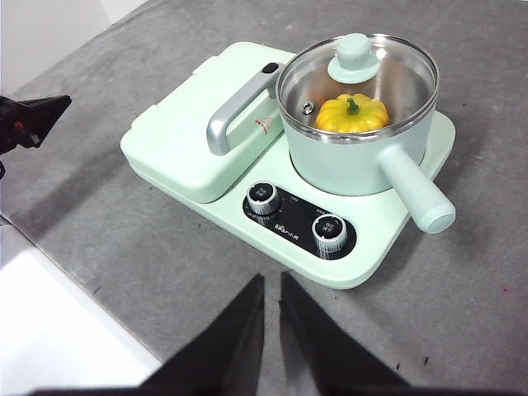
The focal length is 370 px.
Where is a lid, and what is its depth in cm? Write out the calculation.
Location: (393, 72)
Edge pixels: (280, 106), (437, 69)
Span in the image = sqrt((437 - 280)**2 + (106 - 69)**2) = 161 px
True span ~ 15.2 cm
Depth = focal length * true span / span in the image = 370 * 15.2 / 161 = 34.9 cm
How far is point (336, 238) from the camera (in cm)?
35.1
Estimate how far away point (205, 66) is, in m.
0.543
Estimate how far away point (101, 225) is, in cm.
51.1
